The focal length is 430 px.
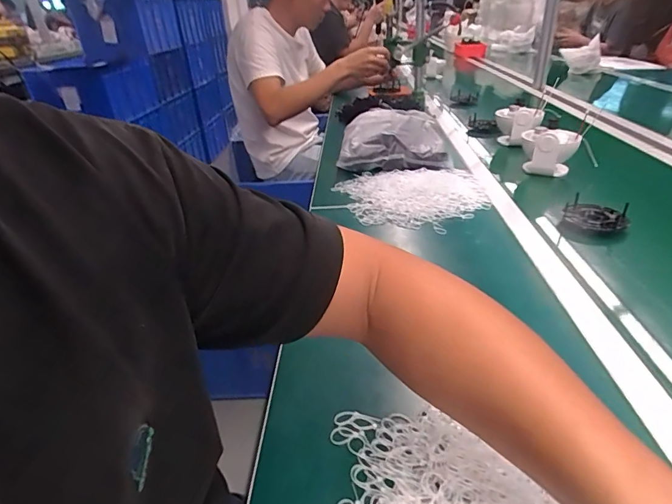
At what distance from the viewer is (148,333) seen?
214 millimetres

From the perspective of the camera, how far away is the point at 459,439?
1.129ft

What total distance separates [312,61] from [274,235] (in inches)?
62.28

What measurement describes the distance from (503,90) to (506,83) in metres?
0.107

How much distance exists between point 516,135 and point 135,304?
1.076m

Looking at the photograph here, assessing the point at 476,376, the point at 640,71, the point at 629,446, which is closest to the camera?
the point at 629,446

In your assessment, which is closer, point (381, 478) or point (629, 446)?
point (629, 446)

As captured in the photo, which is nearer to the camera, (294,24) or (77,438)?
(77,438)

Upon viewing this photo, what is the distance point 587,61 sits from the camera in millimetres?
1911

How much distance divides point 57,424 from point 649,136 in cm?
131.6

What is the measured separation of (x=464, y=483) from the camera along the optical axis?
31.3 centimetres

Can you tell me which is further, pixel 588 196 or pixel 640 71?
pixel 640 71

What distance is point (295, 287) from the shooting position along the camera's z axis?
0.272 meters

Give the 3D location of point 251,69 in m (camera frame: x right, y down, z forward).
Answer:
(-0.250, -0.544, 1.298)

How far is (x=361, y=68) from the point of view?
122.7 cm

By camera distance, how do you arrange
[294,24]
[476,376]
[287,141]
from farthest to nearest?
[287,141], [294,24], [476,376]

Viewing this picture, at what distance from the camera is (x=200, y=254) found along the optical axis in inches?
9.51

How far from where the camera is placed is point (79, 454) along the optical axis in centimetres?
17.9

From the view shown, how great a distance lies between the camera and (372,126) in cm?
101.1

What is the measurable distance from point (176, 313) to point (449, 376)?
0.168 metres

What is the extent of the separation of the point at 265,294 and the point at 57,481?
12.9 centimetres

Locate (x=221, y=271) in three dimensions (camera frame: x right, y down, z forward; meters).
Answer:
(-0.065, 0.011, 0.249)

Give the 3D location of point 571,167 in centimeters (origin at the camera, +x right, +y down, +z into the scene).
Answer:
(51.8, -18.5, 91.6)
